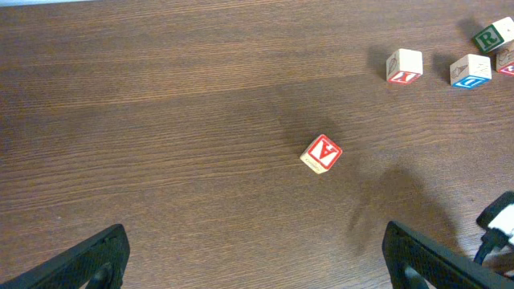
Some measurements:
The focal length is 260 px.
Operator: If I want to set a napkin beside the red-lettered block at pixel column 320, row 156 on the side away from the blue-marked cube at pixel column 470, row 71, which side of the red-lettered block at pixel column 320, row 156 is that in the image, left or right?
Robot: Left
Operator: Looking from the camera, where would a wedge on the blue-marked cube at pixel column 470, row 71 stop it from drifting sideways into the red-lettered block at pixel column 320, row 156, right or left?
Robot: Left
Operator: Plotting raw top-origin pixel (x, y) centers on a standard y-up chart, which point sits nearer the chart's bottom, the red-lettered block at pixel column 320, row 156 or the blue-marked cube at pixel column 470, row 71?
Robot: The blue-marked cube
